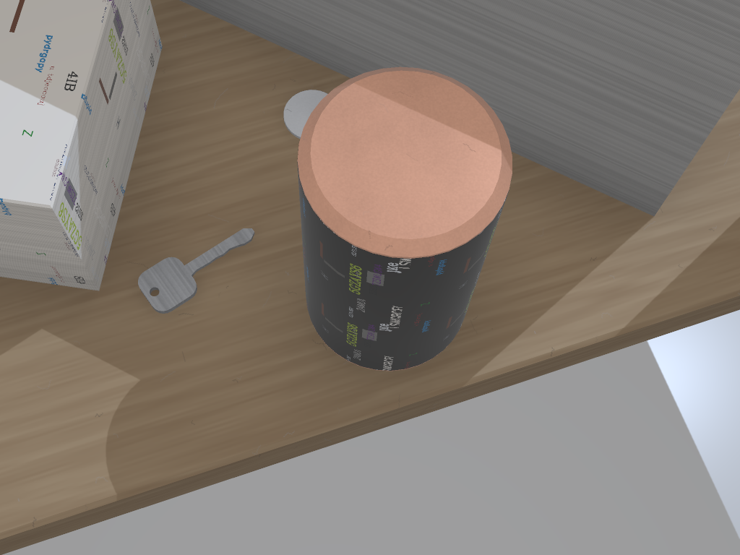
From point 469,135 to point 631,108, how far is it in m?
0.10

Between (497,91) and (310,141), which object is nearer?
(310,141)

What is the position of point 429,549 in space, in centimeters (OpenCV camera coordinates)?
(6.2, 28.5, 107.7)

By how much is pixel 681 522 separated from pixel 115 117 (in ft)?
2.87

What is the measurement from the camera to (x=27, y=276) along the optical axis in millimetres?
416

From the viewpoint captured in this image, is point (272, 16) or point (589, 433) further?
point (589, 433)

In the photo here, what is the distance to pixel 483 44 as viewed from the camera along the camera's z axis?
0.40 meters

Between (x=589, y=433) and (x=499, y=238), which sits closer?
(x=499, y=238)

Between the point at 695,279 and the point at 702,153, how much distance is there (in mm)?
61

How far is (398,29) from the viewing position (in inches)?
16.32

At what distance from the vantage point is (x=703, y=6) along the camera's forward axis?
32.6cm

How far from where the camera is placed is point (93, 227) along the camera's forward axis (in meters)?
0.40

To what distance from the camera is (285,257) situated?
429 millimetres

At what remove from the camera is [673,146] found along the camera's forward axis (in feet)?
1.29

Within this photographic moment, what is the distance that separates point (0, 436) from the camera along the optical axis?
0.40 metres

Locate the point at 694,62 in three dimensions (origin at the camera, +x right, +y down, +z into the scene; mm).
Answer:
(110, -73, 349)

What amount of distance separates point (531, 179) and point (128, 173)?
173 mm
